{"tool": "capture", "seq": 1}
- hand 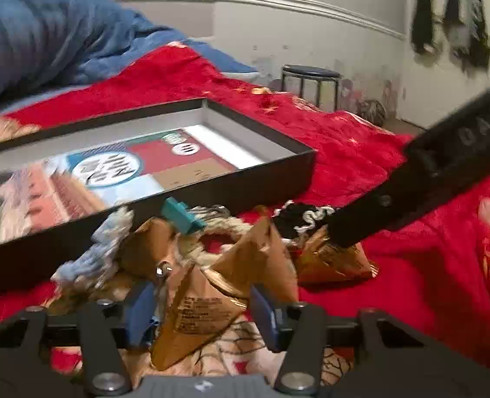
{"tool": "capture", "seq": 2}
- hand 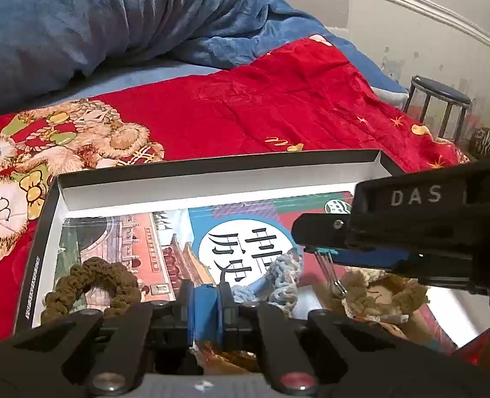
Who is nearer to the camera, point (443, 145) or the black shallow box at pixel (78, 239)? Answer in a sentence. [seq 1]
Between point (443, 145) and the black shallow box at pixel (78, 239), the lens is nearest to point (443, 145).

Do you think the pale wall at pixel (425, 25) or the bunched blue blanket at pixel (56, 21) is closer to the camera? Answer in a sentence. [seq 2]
In the comparison between the pale wall at pixel (425, 25) and the bunched blue blanket at pixel (56, 21), the closer to the camera is the bunched blue blanket.

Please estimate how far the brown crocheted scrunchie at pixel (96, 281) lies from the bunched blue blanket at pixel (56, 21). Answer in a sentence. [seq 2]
Measured in 3D, the distance from the brown crocheted scrunchie at pixel (96, 281) to the bunched blue blanket at pixel (56, 21) is 43.7 centimetres.

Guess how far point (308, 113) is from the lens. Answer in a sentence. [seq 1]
Point (308, 113) sits 54.6 centimetres from the camera.

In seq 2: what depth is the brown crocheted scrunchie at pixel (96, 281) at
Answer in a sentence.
The photo places the brown crocheted scrunchie at pixel (96, 281) at a depth of 19.1 centimetres.

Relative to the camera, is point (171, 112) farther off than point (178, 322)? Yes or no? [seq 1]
yes

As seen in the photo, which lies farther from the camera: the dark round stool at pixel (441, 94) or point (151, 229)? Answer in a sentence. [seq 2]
From the camera's viewpoint, the farther of the dark round stool at pixel (441, 94) and point (151, 229) is the dark round stool at pixel (441, 94).

